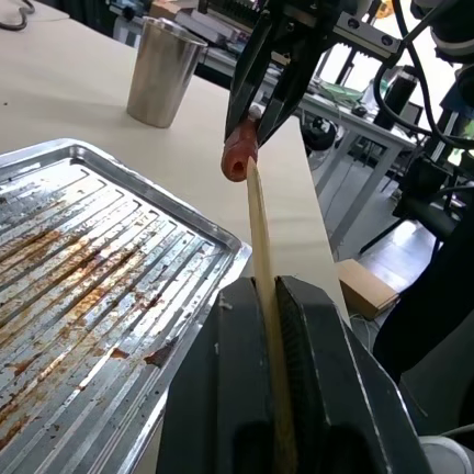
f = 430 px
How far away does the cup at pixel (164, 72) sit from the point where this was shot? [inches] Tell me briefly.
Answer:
Relative to the camera, the cup at pixel (164, 72) sits at a depth of 16.9in.
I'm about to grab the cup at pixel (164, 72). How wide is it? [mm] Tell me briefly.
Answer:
The physical width of the cup at pixel (164, 72) comes out to 58mm.
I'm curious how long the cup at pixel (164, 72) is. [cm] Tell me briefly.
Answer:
Measured along its longest side, the cup at pixel (164, 72) is about 10.4cm.
